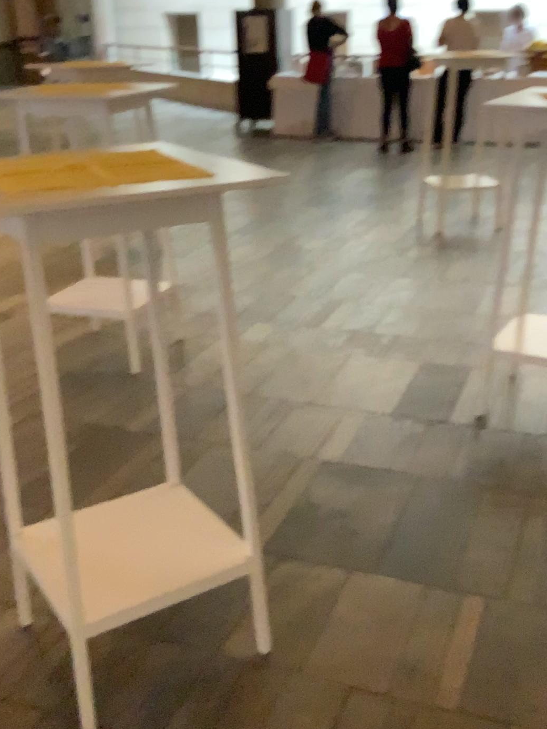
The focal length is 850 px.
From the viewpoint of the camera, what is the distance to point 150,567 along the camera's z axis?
78.5 inches

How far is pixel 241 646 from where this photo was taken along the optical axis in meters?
2.14

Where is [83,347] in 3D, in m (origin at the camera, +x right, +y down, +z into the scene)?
(-0.92, -0.08, 4.20)

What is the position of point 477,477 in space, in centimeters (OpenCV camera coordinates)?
(71, 39, 291)

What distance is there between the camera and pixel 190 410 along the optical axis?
328 centimetres

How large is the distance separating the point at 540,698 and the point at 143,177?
1467 millimetres

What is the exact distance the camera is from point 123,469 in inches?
116

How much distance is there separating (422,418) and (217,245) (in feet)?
6.03

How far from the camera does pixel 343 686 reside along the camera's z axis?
1999 millimetres

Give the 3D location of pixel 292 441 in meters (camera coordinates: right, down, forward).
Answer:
(0.07, 0.29, 3.21)

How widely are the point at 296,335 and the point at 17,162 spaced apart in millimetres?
2533

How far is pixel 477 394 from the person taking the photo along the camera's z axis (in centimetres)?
354

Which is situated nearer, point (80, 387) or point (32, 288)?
point (32, 288)

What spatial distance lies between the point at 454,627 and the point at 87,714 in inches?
37.2

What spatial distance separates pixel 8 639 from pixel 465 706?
1.17 m

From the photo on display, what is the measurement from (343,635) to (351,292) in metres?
2.94

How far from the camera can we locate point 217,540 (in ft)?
6.88

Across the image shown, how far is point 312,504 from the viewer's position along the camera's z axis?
2.78 m

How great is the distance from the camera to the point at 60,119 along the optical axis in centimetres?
370
